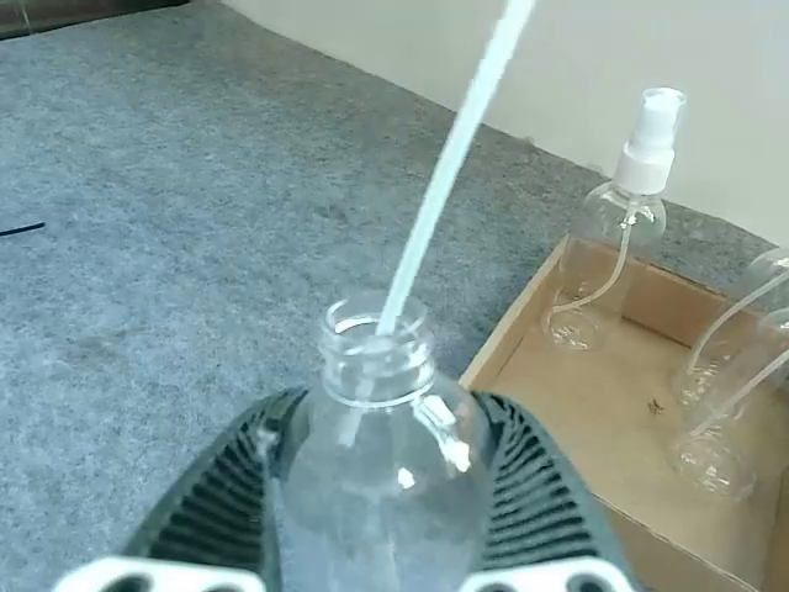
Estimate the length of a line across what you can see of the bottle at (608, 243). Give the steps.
True size: about 14.4 cm
Opposite edges: (558, 343), (683, 96)
Apparent size = sqrt((683 - 558)^2 + (343 - 96)^2) = 277 px
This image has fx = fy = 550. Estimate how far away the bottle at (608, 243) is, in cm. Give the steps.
Distance = focal length * true size / apparent size = 550 * 14.4 / 277 = 28.6 cm
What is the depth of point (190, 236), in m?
0.36
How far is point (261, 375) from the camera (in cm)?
28.2
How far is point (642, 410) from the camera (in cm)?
29.1
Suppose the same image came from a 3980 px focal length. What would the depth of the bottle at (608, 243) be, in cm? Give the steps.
Distance = focal length * true size / apparent size = 3980 * 14.4 / 277 = 206.9 cm
